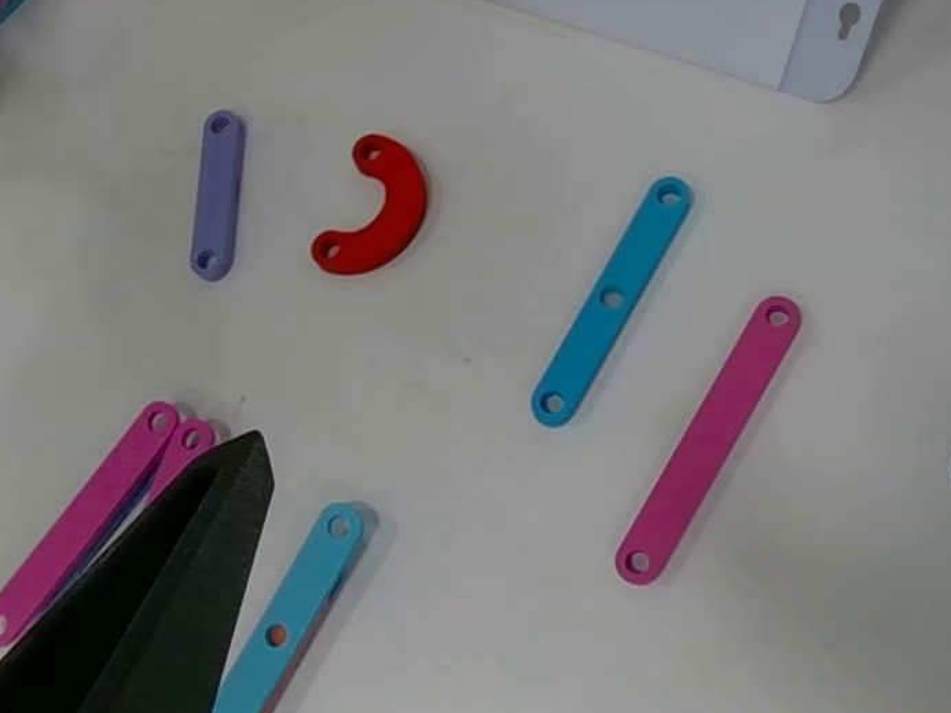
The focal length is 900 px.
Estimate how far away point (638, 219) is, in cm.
37.7
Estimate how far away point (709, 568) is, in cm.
34.5
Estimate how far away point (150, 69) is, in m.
0.461
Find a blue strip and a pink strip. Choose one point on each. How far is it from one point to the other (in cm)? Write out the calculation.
Blue strip: at (315, 576), depth ~ 36.3 cm
Pink strip: at (737, 390), depth ~ 35.2 cm
Gap in the image plane ~ 18.4 cm
Depth gap = 36.3 - 35.2 = 1.1 cm
Straight-line distance = sqrt(gap in the image plane**2 + depth gap**2) = sqrt(18.4**2 + 1.1**2) = 18.4 cm
